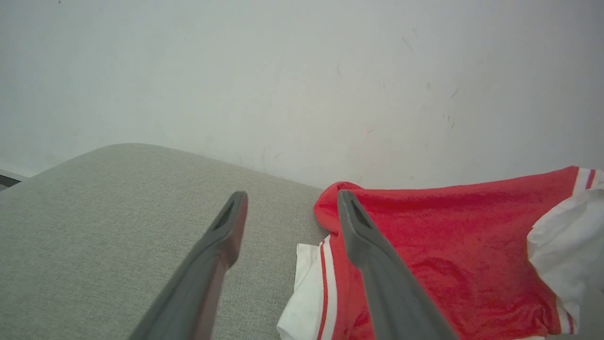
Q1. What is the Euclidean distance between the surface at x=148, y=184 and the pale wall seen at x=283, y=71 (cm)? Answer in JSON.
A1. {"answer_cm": 35.2}

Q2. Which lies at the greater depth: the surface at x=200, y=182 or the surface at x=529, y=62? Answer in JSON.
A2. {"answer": "surface at x=529, y=62"}

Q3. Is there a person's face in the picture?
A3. No, there is no face in view.

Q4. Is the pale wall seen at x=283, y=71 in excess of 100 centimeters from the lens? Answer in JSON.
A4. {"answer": false}

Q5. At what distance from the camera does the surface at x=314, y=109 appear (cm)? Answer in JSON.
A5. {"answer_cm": 55.1}

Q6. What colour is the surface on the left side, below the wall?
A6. It is grey.

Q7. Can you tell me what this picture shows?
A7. A gripper's two fingers reach over a grey, fabric-like surface where a piece of red and white cloth lies, with a plain wall behind.

